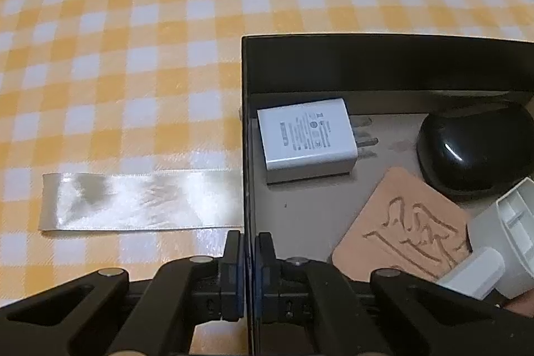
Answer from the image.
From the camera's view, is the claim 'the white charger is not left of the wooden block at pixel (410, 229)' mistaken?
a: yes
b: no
a

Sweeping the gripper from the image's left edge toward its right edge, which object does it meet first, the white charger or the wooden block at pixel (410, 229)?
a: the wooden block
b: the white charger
b

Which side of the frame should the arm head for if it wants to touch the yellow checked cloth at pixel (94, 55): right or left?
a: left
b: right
a

